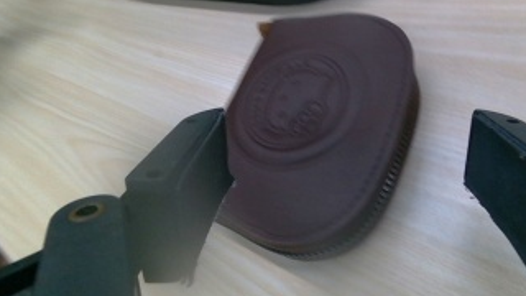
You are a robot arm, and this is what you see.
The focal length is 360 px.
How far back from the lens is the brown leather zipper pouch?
about 14.4 centimetres
